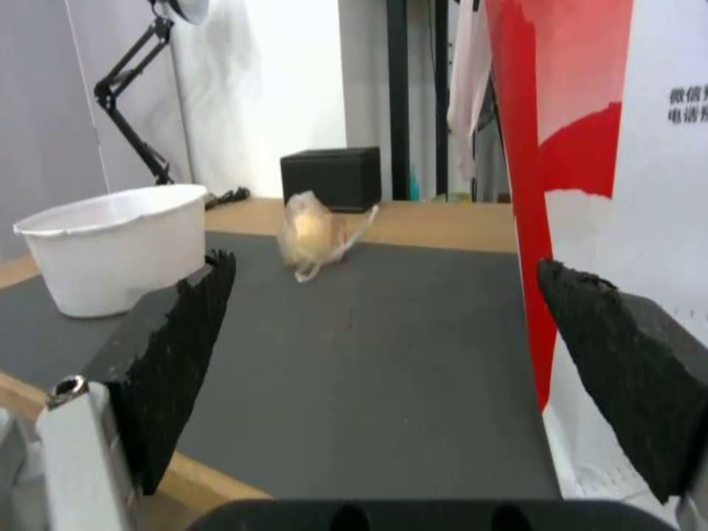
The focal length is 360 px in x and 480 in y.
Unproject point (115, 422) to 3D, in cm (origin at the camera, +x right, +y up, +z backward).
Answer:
(-5.1, -2.4, -7.5)

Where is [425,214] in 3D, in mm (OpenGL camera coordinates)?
(138, 81, -737)

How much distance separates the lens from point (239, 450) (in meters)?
0.270

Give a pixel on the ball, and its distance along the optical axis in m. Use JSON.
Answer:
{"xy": [313, 233], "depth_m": 0.521}

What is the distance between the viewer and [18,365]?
15.04 inches

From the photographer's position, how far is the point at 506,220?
26.06 inches

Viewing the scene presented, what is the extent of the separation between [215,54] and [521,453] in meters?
1.048

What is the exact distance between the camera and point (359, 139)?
948mm

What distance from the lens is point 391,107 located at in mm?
945

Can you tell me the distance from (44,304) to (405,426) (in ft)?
1.756

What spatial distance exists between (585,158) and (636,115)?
0.023 meters

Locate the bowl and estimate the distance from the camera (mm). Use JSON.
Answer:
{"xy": [118, 243], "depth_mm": 425}

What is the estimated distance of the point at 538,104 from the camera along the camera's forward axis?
0.188m

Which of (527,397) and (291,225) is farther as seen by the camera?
(291,225)

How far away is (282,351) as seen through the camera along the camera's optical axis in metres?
0.373

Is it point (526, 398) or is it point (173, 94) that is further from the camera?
point (173, 94)

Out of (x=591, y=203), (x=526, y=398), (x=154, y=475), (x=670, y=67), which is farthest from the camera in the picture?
(x=526, y=398)

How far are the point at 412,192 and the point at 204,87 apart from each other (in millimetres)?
649

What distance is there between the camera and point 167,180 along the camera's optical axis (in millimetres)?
936
